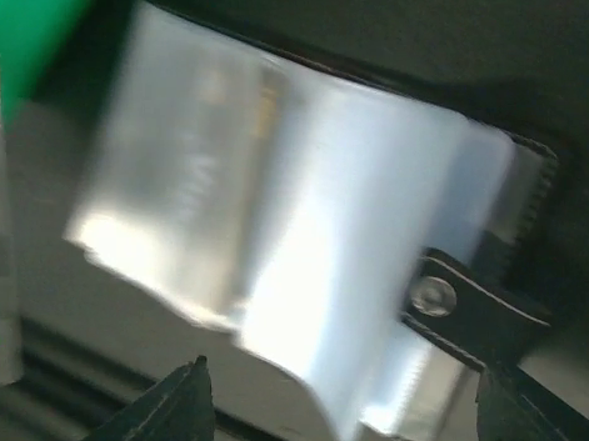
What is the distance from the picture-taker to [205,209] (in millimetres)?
176

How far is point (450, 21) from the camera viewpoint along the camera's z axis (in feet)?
0.457

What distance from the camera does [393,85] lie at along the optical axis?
0.150 meters

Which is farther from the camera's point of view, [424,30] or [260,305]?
[260,305]

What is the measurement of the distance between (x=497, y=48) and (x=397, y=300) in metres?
0.077

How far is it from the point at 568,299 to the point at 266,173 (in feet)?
0.321

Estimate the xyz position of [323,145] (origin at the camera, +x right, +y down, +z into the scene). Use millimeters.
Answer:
(9, -23, 151)

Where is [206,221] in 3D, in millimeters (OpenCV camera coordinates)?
(-31, 0, 176)

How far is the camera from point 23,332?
0.265 meters

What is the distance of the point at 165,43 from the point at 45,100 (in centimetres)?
10.1

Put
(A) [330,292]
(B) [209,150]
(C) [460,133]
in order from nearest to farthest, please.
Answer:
(C) [460,133] < (A) [330,292] < (B) [209,150]

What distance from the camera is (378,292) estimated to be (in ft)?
0.466

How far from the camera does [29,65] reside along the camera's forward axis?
0.217 meters

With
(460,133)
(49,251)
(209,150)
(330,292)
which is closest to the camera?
(460,133)

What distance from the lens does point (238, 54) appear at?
16.3 cm

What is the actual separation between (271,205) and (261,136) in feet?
0.075

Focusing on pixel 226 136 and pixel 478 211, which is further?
pixel 226 136

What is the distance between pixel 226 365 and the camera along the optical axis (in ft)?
0.635

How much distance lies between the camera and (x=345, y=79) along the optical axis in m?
0.157

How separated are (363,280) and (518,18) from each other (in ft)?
0.282

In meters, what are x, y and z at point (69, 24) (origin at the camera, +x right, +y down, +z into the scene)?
(-0.102, -0.089, 0.228)
